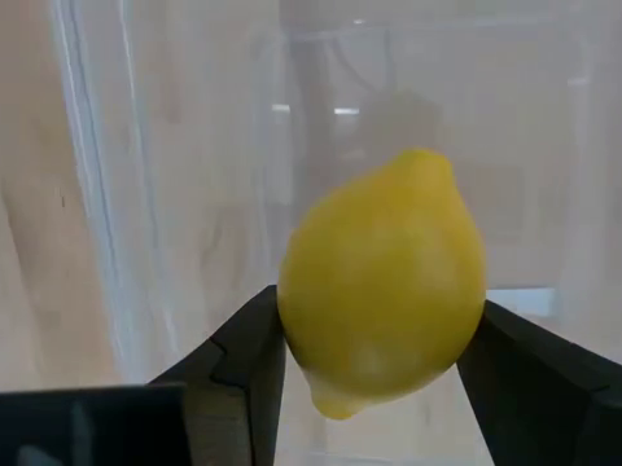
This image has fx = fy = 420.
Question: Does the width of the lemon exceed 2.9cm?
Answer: Yep.

